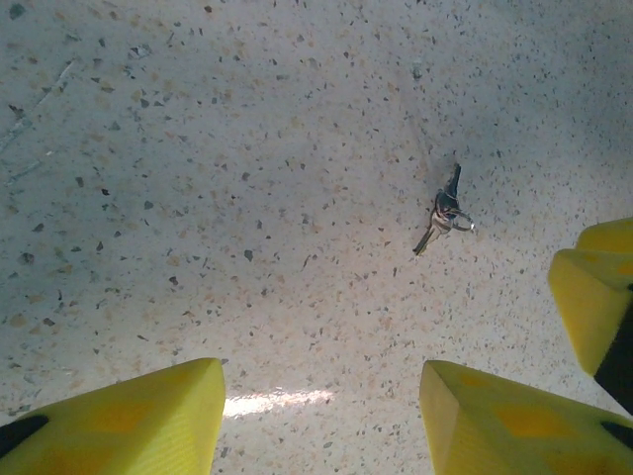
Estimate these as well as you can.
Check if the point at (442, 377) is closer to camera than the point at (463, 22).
yep
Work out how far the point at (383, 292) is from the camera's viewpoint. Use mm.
179 millimetres
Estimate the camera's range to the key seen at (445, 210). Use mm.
196 millimetres
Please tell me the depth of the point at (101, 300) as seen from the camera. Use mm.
120 millimetres
